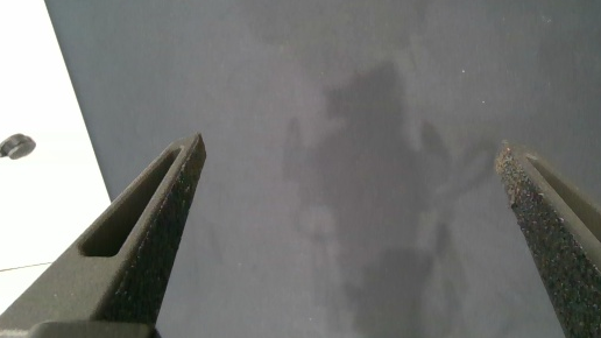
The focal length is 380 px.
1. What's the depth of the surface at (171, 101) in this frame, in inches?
I'd estimate 12.7 in.
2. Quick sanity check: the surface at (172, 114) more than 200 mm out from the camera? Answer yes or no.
Yes
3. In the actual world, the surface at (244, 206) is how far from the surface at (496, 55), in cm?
My estimate is 23.8 cm.
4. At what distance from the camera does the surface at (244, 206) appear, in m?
0.338 m.
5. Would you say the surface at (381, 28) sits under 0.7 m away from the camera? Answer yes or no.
Yes
